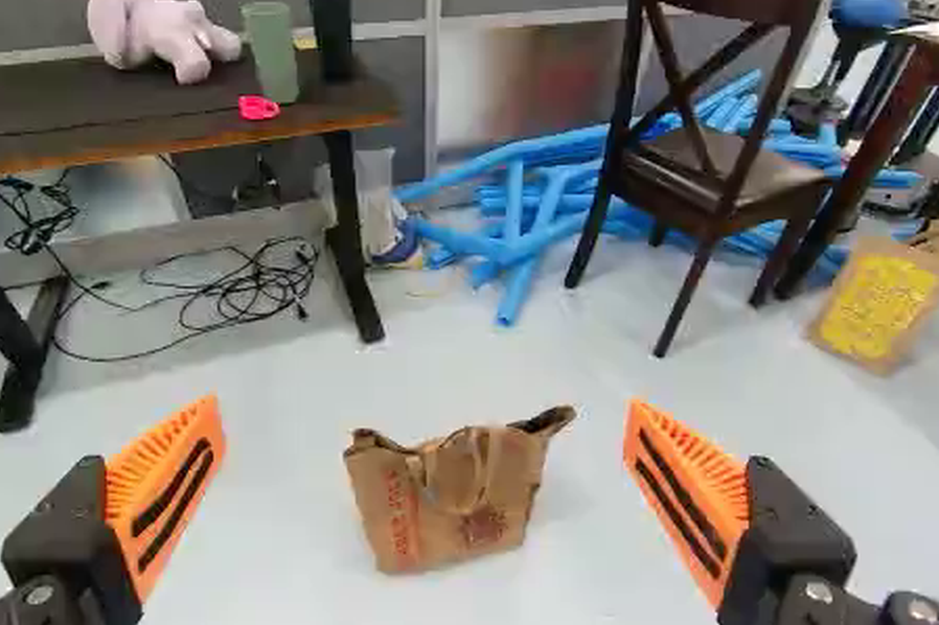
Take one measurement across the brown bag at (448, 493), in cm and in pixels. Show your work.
Real size ≈ 33.1 cm
Endpoints: (355, 505), (540, 483)
Size in pixels = √((540 - 355)² + (505 - 483)²) = 186 px
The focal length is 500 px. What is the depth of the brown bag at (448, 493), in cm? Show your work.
Depth = focal length × real size / size in pixels = 500 × 33.1 / 186 = 89.0 cm
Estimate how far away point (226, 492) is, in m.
1.06
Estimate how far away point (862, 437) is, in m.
1.19
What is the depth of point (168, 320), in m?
1.46
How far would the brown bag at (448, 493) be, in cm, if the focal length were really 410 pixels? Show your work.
Depth = focal length × real size / size in pixels = 410 × 33.1 / 186 = 73.0 cm
